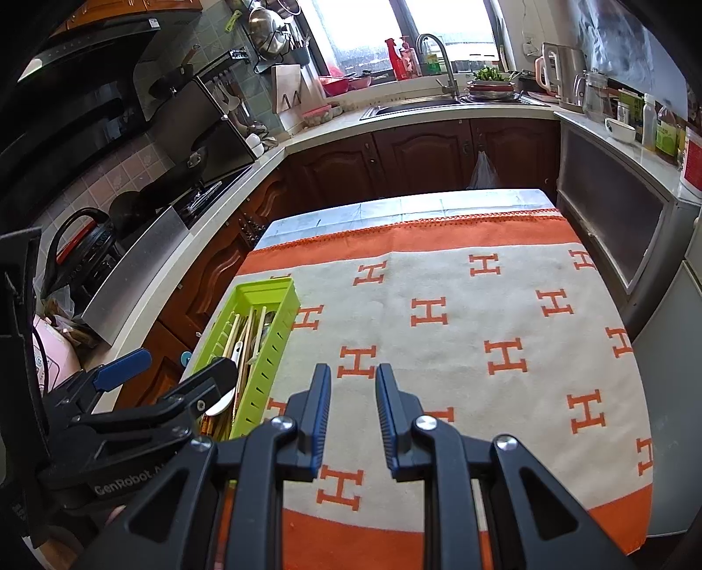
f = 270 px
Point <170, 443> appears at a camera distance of 7 centimeters.
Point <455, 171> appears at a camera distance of 88 centimeters.
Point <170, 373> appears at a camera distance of 46 centimeters.
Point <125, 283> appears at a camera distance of 40 centimeters.
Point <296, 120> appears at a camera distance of 107 centimeters.
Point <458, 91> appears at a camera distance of 92 centimeters.
